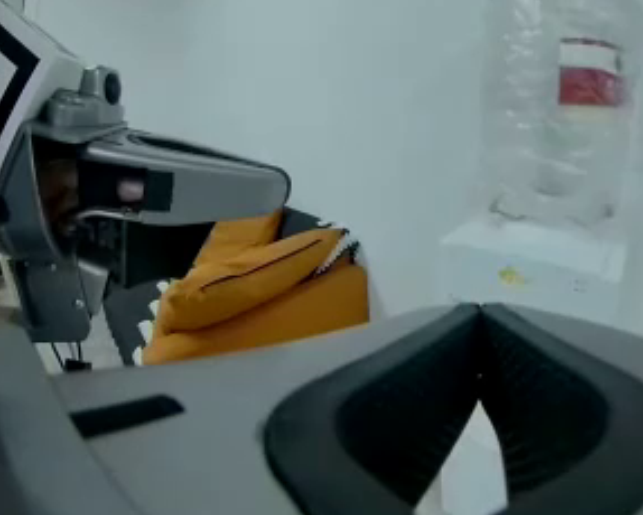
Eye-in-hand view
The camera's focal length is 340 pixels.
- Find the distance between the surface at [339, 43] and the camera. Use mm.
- approx. 996mm
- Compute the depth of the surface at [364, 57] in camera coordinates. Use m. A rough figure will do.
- approx. 0.93m
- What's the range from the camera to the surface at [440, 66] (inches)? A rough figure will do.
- approx. 29in
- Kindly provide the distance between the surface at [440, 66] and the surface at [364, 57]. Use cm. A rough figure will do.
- approx. 29cm
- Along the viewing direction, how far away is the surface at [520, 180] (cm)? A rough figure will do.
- approx. 45cm
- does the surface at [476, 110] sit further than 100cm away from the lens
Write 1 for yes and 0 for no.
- 0
